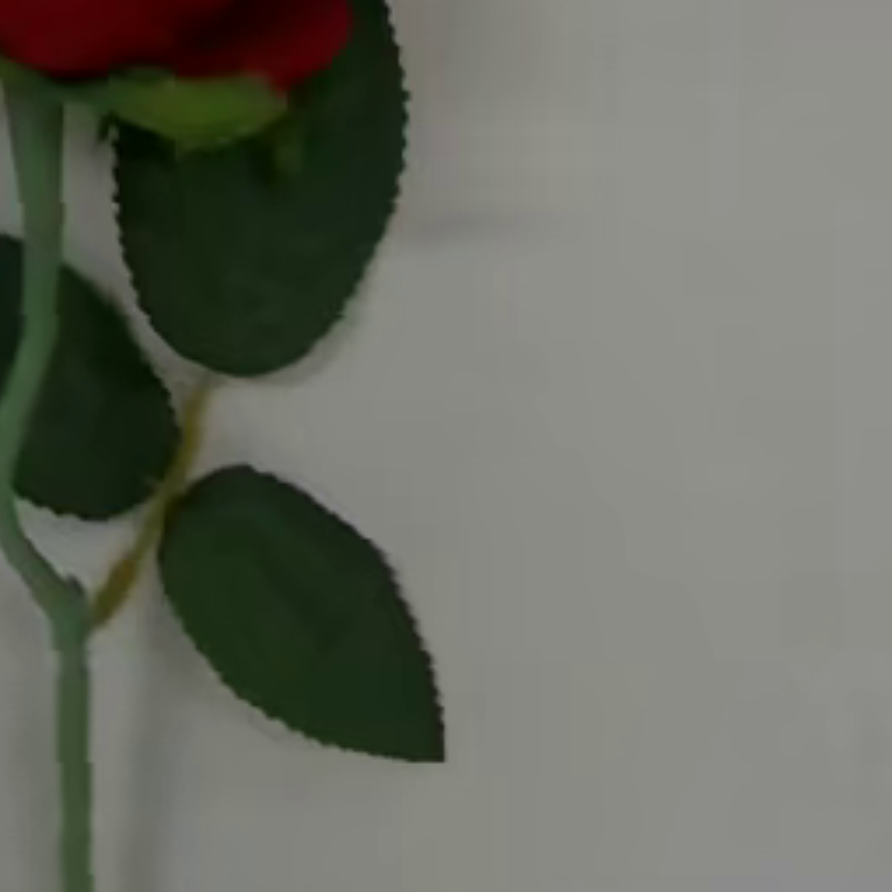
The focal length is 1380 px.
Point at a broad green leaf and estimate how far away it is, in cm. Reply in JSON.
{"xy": [292, 610], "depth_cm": 21.8}
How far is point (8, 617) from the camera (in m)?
0.239
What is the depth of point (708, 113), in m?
0.200
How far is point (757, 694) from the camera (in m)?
0.213
